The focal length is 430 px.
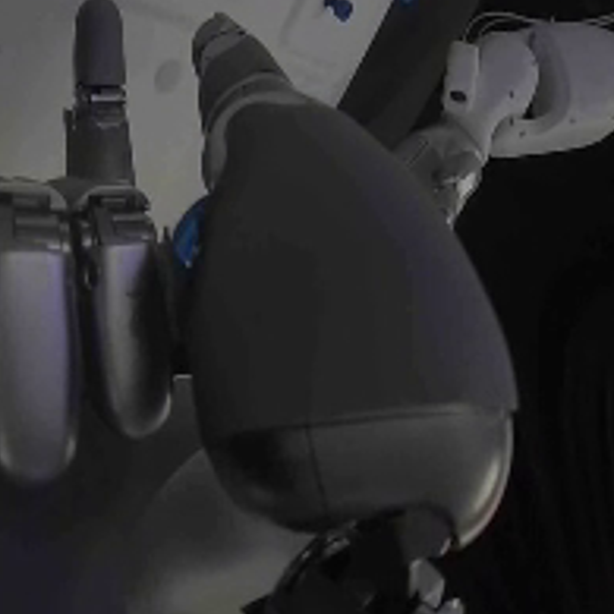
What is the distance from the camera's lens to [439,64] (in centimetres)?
63.8

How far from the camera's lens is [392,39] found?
42.8 centimetres

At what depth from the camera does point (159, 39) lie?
177 mm

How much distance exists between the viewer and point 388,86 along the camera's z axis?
0.502m

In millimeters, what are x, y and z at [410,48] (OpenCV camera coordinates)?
(142, -244, 489)

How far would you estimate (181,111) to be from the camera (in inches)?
8.93

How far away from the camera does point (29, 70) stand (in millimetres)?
134

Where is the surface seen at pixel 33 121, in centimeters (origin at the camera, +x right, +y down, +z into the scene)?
(-12.0, -6.2, 15.1)

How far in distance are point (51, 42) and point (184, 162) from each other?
0.144 metres

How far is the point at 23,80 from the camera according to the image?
0.440ft

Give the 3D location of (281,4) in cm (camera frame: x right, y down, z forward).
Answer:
(-1.0, -15.7, 25.0)

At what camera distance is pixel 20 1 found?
0.367 ft

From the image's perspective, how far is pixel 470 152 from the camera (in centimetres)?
44.4
